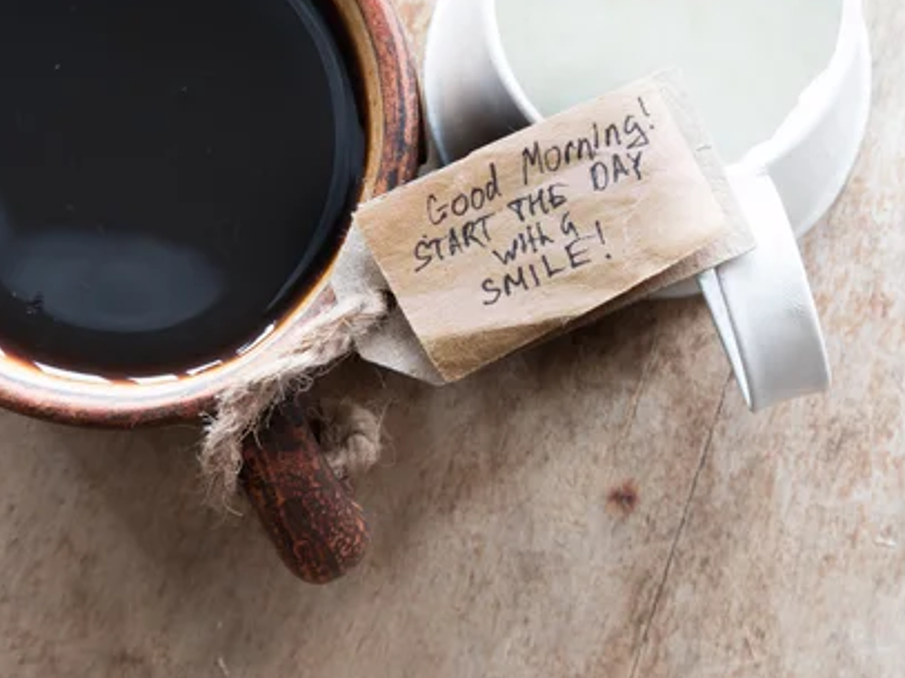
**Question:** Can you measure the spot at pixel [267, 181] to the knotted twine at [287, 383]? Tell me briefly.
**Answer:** Best guess: 4 centimeters.

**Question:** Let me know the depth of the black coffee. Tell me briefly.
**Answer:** 39 centimeters or so.

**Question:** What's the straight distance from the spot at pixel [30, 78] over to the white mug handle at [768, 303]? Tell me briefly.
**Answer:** Straight line: 13 centimeters.

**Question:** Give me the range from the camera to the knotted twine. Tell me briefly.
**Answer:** I'd estimate 36 centimeters.

